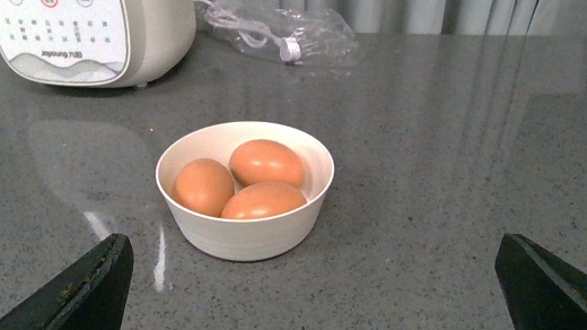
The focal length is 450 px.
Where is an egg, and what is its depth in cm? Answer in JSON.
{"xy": [204, 182], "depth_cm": 29.3}
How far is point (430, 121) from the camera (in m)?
0.457
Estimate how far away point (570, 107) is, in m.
0.483
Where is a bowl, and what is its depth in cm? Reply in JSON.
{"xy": [270, 236], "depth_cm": 26.9}
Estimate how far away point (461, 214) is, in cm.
32.9
